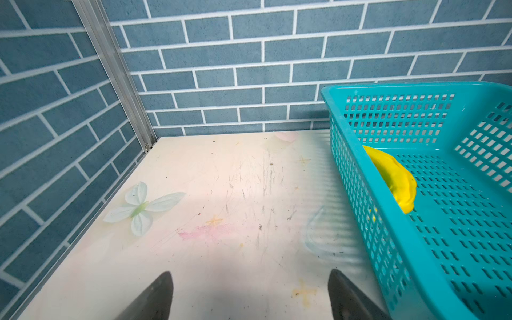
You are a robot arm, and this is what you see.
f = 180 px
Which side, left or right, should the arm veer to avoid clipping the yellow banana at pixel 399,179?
left

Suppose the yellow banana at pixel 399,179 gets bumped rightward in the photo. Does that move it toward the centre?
no

